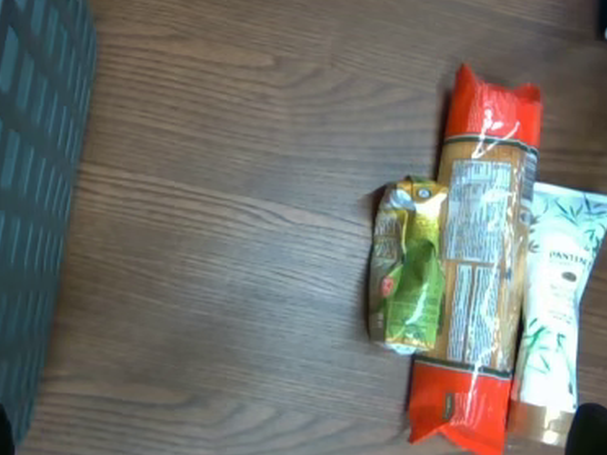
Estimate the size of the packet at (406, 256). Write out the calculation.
True span ≈ 12.8 cm
Endpoints: (403, 353), (409, 178)
Span in the image = √((409 − 403)² + (353 − 178)²) = 175 px
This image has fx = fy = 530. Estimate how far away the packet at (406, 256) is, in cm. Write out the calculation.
Depth = focal length × true span / span in the image = 530 × 12.8 / 175 = 38.8 cm
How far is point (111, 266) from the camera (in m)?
0.421
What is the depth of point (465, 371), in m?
0.397
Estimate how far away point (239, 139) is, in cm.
43.9
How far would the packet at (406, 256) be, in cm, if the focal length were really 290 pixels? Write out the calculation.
Depth = focal length × true span / span in the image = 290 × 12.8 / 175 = 21.2 cm
